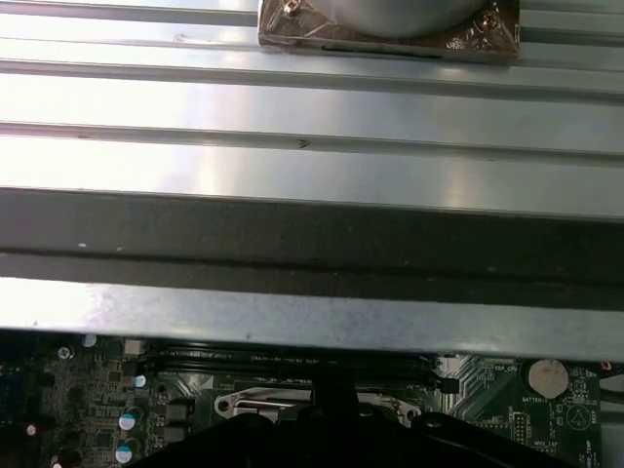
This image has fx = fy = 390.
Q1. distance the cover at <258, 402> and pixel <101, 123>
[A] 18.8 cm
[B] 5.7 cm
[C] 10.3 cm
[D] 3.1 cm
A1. [A] 18.8 cm

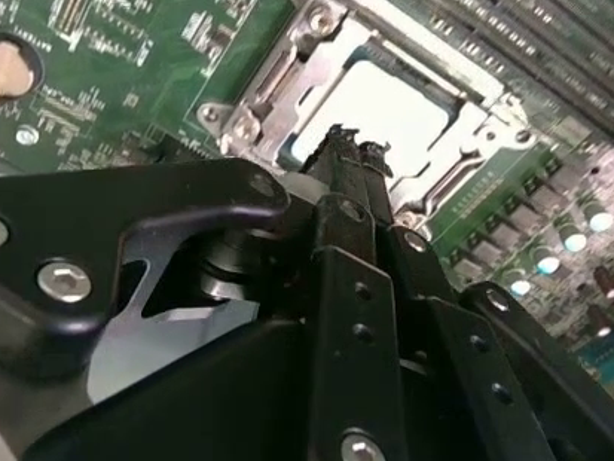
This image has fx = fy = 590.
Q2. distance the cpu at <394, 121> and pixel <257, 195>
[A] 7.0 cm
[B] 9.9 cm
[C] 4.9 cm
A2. [B] 9.9 cm

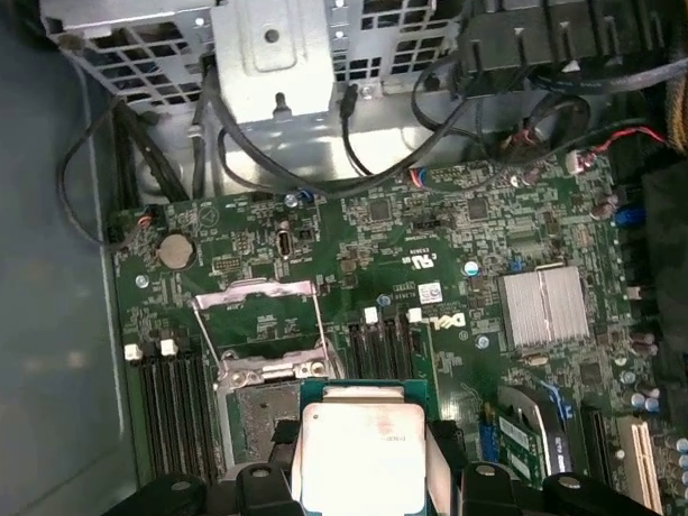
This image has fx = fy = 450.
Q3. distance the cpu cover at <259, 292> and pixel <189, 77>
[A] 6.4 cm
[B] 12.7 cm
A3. [B] 12.7 cm

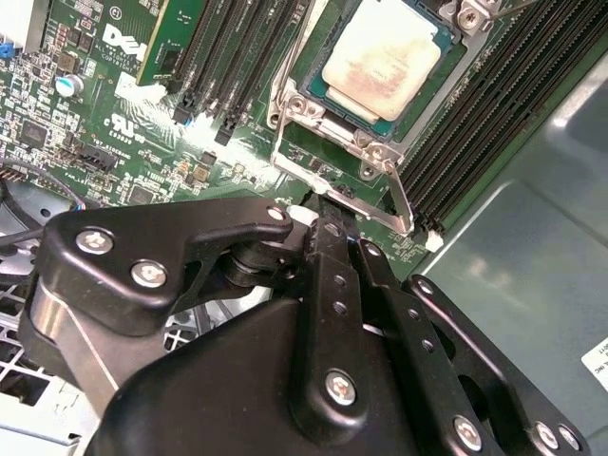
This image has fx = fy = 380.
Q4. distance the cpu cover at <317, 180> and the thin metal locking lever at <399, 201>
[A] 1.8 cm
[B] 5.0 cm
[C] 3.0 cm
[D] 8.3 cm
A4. [B] 5.0 cm

